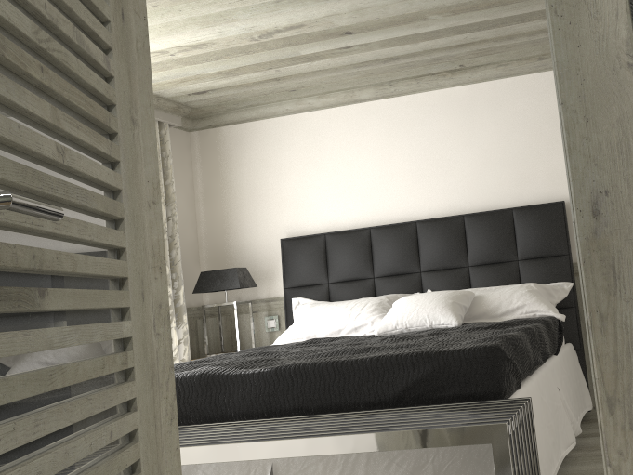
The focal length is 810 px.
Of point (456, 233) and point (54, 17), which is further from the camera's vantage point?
point (456, 233)

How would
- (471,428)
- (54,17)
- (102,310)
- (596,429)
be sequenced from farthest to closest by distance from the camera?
(596,429), (471,428), (102,310), (54,17)

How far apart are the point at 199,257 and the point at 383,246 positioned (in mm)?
1751

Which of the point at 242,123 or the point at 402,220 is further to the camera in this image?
the point at 242,123

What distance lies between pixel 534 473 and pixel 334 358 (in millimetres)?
1095

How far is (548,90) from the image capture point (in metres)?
6.25

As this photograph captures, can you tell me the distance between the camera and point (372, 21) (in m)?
5.15

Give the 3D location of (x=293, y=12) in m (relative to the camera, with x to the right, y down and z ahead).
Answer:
(-0.14, -1.35, 4.91)

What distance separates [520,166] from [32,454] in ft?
17.8

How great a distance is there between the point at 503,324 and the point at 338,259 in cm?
216

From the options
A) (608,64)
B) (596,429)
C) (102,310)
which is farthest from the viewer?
(596,429)

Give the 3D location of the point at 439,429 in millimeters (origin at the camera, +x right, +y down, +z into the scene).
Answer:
(438, 690, 2919)

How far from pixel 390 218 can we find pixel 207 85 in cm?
179

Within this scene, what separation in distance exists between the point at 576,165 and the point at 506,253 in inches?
191

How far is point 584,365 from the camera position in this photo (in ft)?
19.5

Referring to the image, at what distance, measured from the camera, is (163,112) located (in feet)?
22.3

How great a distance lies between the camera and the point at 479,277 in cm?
628

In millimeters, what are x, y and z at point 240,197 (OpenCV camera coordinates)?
(-648, -353, 7299)

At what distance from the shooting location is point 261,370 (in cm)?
394

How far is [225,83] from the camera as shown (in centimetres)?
636

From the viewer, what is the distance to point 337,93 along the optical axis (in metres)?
6.86

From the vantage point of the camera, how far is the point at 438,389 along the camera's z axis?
3.57 m

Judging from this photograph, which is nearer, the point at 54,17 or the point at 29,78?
the point at 29,78
